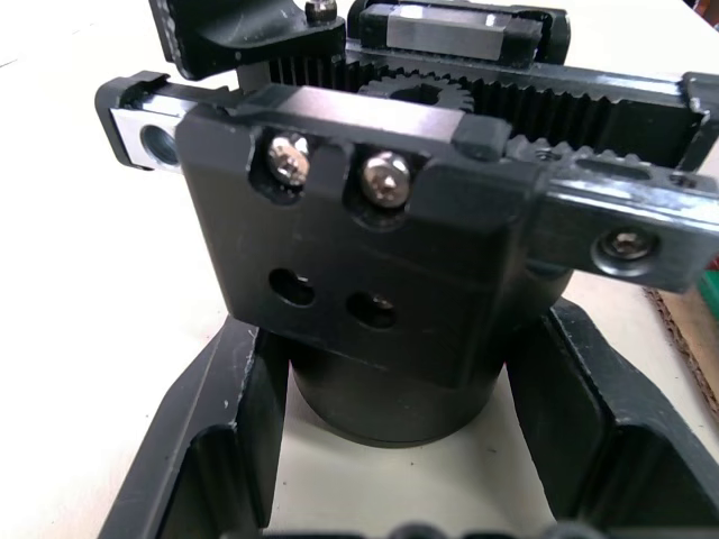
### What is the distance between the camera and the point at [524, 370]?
Maybe 76mm.

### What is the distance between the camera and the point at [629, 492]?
Maybe 58mm.

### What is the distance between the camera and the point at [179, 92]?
Maybe 61mm.

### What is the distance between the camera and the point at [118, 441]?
Maybe 88mm.

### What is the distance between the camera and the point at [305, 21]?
Maybe 68mm.

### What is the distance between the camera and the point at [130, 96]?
Maybe 61mm.

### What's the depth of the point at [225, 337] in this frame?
It's about 70mm away.

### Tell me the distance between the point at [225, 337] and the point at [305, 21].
About 51mm, straight-line.

